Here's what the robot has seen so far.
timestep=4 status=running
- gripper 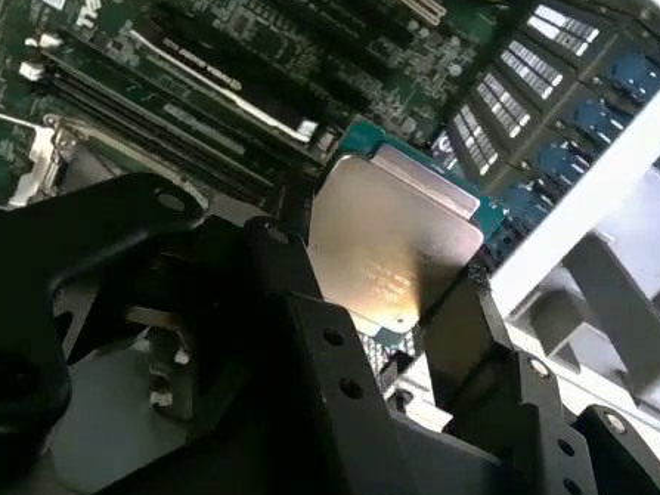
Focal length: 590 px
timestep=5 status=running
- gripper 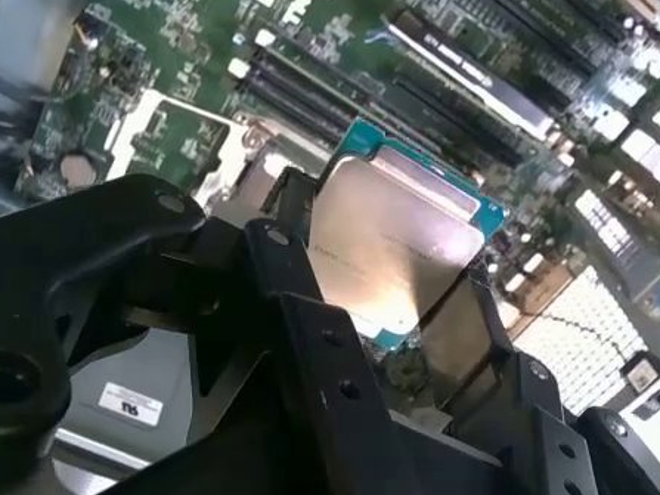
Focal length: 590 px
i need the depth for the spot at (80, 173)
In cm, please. 35.3 centimetres
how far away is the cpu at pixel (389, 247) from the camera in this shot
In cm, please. 14.3 centimetres
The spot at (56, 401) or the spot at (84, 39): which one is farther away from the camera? The spot at (84, 39)
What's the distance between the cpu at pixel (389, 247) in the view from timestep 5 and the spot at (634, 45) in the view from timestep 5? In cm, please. 24.9 centimetres
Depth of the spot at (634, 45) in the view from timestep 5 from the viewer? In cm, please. 30.9 centimetres
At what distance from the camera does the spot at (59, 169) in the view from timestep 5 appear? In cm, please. 35.8 centimetres
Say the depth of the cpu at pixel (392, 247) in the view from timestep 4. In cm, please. 14.6 centimetres
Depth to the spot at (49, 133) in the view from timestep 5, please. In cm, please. 34.8 centimetres
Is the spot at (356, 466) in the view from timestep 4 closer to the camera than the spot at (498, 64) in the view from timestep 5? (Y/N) Y
